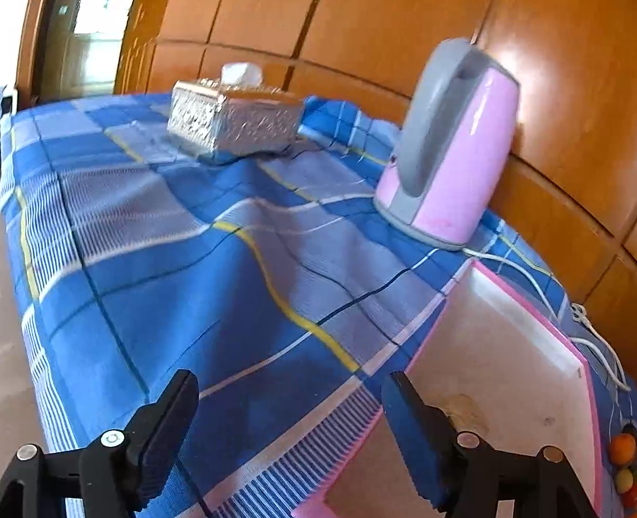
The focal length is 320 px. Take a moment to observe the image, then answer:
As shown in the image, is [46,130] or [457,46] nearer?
[457,46]

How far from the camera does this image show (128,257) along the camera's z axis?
18.1cm

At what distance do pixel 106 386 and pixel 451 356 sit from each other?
8.52 inches

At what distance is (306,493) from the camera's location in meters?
0.104

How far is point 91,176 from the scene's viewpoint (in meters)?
0.244

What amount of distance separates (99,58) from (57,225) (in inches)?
154.17

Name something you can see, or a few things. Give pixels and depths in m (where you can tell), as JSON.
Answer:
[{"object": "pink-rimmed white tray", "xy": [572, 348]}, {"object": "silver box", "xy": [235, 120], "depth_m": 0.354}, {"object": "blue checked cloth", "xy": [168, 260], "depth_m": 0.192}]

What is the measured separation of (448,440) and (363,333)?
0.128 meters

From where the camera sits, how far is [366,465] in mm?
120

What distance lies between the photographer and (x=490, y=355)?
23.0cm

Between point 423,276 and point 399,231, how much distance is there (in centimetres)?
9.2

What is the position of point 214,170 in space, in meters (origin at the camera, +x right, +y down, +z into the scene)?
(-0.120, -0.106, 0.350)

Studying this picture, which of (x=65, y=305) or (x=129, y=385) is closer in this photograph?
(x=129, y=385)

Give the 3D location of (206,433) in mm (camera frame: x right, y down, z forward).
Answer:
(-46, 72, 111)

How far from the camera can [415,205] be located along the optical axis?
34.9 cm

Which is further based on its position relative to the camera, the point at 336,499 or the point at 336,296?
the point at 336,296

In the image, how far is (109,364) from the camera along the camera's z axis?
0.404ft

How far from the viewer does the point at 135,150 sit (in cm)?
33.8
